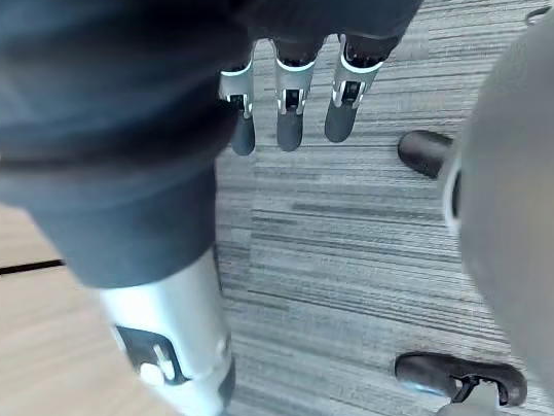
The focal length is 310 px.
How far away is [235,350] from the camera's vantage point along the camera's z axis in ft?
2.259

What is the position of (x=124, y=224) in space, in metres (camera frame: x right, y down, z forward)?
(-0.030, 0.003, 0.060)

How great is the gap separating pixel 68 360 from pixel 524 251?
56.3 centimetres

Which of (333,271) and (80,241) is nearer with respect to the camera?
(80,241)

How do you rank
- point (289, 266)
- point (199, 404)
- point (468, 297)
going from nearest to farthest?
point (199, 404)
point (468, 297)
point (289, 266)

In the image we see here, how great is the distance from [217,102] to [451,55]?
24.29 inches

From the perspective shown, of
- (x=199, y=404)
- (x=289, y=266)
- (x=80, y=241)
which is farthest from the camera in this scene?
(x=289, y=266)

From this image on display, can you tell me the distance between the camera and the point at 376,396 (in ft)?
1.933

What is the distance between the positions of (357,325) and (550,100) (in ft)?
1.880

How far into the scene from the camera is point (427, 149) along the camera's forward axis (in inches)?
21.24

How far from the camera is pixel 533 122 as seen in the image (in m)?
0.099

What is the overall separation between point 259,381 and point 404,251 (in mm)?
412

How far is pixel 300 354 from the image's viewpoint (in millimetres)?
639

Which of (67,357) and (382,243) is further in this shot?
(382,243)

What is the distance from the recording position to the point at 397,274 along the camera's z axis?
22.77 inches

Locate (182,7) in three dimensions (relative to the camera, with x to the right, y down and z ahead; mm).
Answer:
(-13, -28, 44)

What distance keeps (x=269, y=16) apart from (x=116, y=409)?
68.5 centimetres

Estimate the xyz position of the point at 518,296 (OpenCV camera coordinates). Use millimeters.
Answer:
(79, 29, 107)

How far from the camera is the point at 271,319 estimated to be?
2.165 ft

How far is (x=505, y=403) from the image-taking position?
1.702 feet

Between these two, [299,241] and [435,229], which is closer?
[435,229]

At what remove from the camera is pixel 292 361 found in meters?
0.644

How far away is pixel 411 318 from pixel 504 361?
0.482 ft
